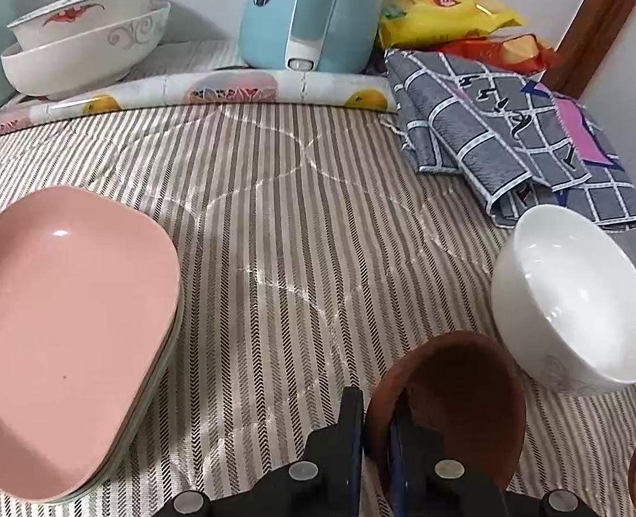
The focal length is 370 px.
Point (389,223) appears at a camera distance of 24.8 centimetres.
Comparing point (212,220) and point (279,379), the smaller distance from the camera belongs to point (279,379).
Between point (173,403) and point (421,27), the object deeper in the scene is point (421,27).
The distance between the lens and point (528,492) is 14.5 centimetres.
